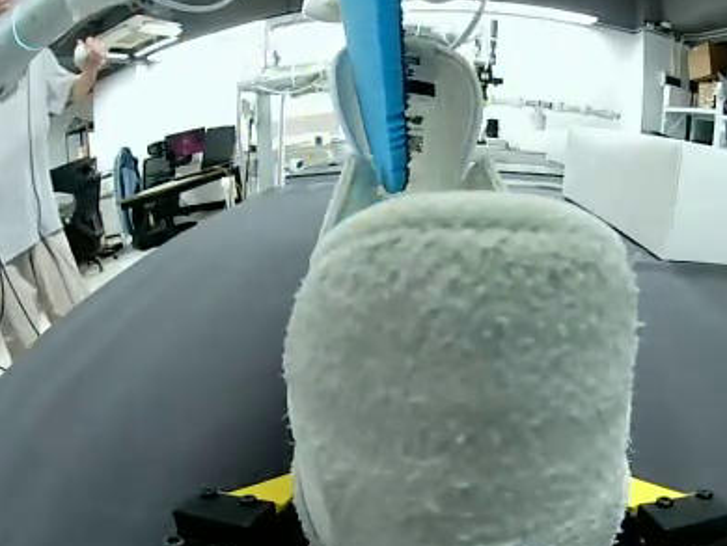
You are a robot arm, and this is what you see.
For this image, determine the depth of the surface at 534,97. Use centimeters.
348.7 centimeters.
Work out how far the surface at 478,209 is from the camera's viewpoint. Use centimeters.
5.5 centimeters.
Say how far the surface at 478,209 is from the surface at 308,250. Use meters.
0.385 meters.
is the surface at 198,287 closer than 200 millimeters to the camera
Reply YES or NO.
NO.
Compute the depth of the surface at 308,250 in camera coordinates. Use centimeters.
43.2 centimeters.
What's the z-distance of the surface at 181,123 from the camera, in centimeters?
470.8 centimeters.
